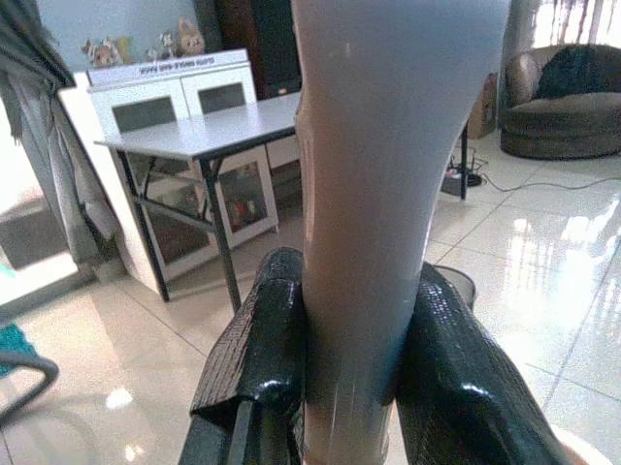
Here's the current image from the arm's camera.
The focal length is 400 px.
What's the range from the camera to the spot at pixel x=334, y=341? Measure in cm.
about 7 cm
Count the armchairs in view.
One
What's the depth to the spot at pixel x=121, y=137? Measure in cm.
about 121 cm
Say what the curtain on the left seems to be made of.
Fabric
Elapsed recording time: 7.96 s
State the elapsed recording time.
7.96 s
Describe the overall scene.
A black gripper holds a pale, smooth, upright object in the middle of a bright room with a shiny tiled floor. Behind it are a long folding table with dark legs and a white cabinet with small figures on top. A grey curtain hangs on the left, and a rounded brownish armchair sits at the far right.
